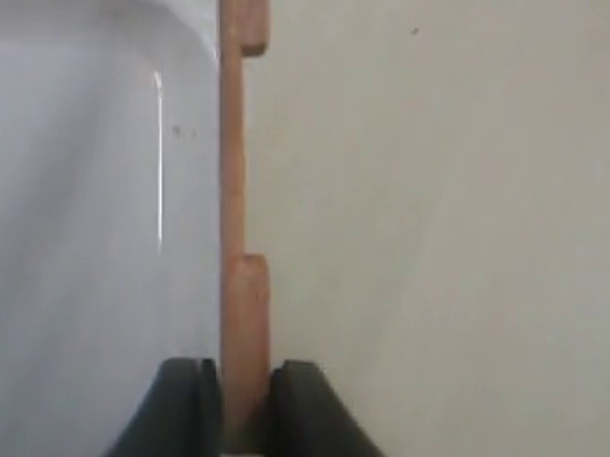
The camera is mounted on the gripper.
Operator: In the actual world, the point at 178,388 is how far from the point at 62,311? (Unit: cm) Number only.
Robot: 11.0
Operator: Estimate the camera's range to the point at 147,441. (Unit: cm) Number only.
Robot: 9.2
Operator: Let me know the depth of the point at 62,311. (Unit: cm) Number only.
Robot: 20.6
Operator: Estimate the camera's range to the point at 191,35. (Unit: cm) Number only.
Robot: 21.4
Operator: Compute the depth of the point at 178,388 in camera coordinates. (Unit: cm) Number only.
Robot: 10.5
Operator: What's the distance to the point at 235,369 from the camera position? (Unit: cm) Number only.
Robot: 10.9
